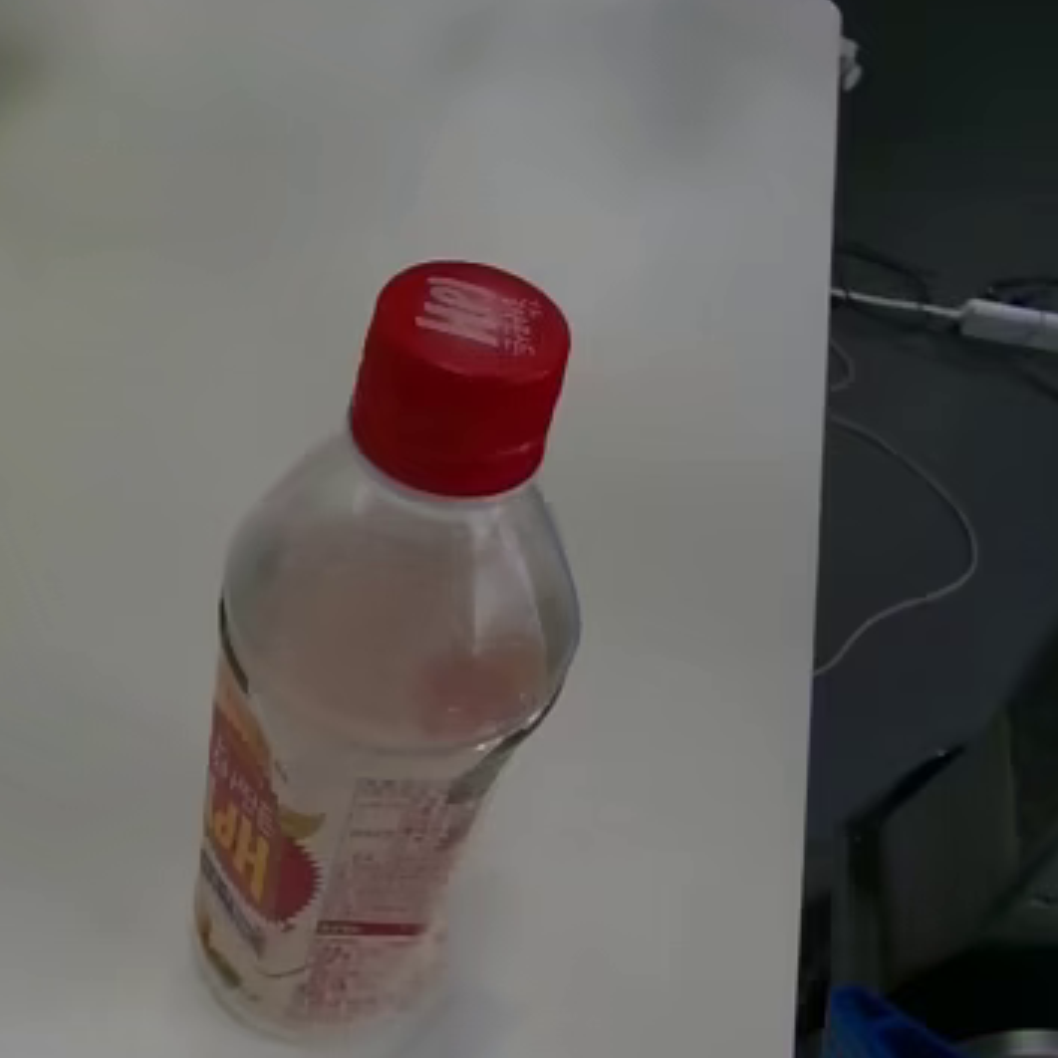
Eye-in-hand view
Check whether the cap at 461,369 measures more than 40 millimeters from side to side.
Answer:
no
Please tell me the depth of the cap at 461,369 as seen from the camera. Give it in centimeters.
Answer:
The cap at 461,369 sits about 16.6 centimeters away.
